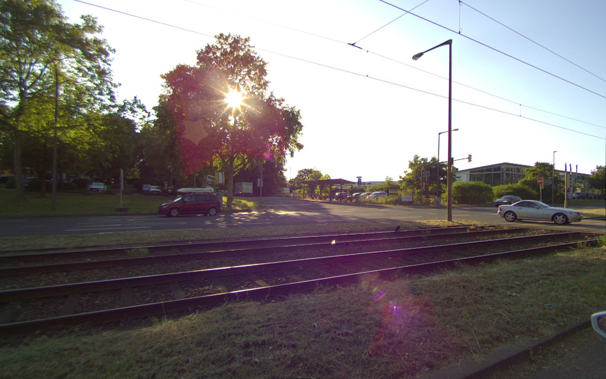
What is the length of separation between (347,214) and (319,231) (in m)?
10.6

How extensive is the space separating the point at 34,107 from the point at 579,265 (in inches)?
1233

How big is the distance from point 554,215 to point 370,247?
14.8 meters

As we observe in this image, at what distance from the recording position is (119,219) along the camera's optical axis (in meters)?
16.5

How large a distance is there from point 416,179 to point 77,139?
4242 cm

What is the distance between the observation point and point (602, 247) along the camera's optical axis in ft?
26.7

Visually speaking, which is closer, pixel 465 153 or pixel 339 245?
pixel 339 245

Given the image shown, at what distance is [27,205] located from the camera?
74.1ft

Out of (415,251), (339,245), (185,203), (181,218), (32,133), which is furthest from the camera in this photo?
(32,133)

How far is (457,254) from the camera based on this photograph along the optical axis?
8.15m

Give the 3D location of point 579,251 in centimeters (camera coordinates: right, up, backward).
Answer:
(662, -138, -750)

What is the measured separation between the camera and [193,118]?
1168 inches

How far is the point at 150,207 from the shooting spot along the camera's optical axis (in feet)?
83.2

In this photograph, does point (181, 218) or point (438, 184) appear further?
point (438, 184)

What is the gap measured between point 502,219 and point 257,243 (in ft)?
49.5

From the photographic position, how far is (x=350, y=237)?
37.3ft

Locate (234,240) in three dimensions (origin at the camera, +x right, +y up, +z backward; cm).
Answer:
(-217, -143, -947)

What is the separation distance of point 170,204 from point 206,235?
1308 centimetres

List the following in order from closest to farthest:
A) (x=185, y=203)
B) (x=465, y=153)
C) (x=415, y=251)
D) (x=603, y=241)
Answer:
1. (x=415, y=251)
2. (x=603, y=241)
3. (x=185, y=203)
4. (x=465, y=153)

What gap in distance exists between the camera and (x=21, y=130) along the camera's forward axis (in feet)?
85.2

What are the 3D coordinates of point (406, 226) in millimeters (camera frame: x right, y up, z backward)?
(4597, -1534, -14170)

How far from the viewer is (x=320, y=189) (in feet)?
191

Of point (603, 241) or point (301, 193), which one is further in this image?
point (301, 193)
